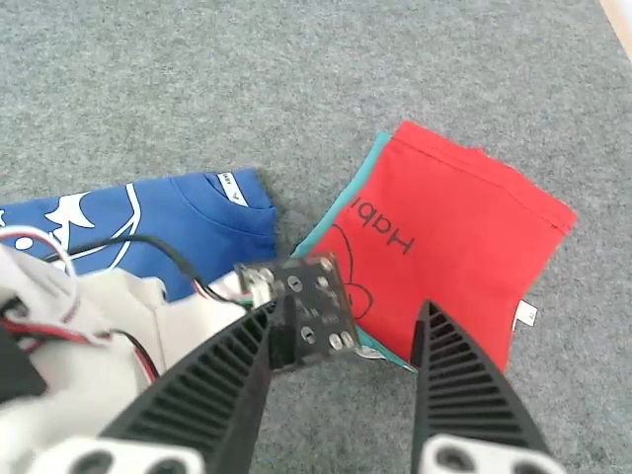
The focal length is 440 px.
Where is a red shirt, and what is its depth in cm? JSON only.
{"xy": [454, 248], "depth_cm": 32.0}
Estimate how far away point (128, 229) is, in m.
0.330
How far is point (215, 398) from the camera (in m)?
0.092
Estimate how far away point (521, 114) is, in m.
0.438
